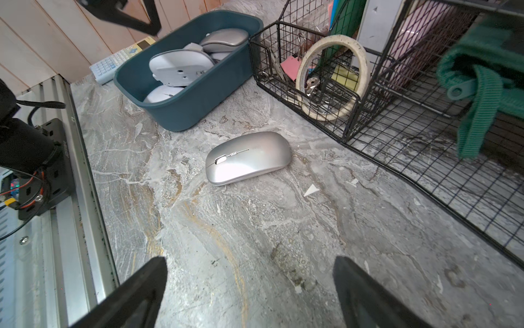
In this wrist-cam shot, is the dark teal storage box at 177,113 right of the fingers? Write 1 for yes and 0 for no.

0

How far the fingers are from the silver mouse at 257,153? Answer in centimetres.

Something like 14.5 cm.

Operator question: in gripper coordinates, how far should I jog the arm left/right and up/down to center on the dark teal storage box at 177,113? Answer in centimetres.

It's 11.0 cm to the left and 2.8 cm up in the gripper's frame.

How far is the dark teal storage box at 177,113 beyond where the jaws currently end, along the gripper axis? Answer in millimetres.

Close to 201 mm.

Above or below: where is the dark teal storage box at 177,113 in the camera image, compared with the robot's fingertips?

In the camera image, the dark teal storage box at 177,113 is above the robot's fingertips.

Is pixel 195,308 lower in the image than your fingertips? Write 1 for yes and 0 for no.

1.

